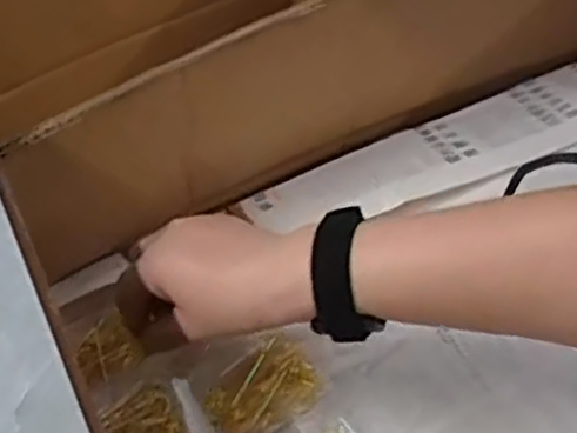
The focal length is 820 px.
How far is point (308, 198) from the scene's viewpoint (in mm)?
626

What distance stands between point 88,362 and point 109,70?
2.549ft

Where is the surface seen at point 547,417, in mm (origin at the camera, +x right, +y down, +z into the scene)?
(167, 131, 560)

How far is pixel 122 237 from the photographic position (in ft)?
1.960

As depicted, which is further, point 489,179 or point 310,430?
point 489,179

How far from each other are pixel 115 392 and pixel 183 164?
0.169 m

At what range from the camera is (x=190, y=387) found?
0.542 meters

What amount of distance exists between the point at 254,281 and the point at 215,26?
87.4cm

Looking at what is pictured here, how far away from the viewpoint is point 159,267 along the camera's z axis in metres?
0.469

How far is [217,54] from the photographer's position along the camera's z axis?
0.535 meters

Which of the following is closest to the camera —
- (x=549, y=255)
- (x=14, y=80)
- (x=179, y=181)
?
(x=549, y=255)

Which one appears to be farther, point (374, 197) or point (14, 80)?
point (14, 80)

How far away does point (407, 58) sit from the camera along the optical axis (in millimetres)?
658

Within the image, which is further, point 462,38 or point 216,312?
point 462,38

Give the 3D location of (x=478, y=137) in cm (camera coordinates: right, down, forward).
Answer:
(15.0, -6.4, 67.6)

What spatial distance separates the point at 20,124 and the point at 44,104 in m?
0.049

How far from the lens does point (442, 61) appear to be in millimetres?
683

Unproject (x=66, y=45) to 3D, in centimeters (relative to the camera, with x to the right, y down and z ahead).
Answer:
(-32.9, -25.3, 118.4)

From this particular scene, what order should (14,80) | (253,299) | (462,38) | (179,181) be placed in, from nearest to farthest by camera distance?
(253,299) < (179,181) < (462,38) < (14,80)

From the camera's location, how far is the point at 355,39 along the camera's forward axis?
1.994ft

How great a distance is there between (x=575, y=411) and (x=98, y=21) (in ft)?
2.852

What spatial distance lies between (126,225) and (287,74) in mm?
160

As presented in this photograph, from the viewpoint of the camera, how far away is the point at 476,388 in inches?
21.94
